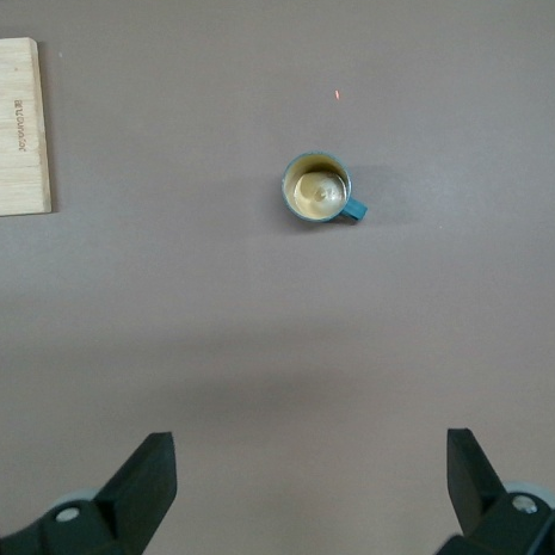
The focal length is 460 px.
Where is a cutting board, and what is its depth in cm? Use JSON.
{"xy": [2, 178], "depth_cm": 65.0}
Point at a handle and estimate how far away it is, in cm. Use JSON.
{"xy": [353, 209], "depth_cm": 62.2}
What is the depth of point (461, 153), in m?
0.635
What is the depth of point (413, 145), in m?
0.637
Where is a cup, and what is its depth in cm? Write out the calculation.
Pixel: (316, 185)
Endpoints: (322, 152), (325, 220)
Apparent size = sqrt((325 - 322)**2 + (220 - 152)**2) = 68 px
Physical size ~ 9.2 cm
Depth = focal length * physical size / apparent size = 460 * 9.2 / 68 = 62.2 cm
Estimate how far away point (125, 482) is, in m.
0.118
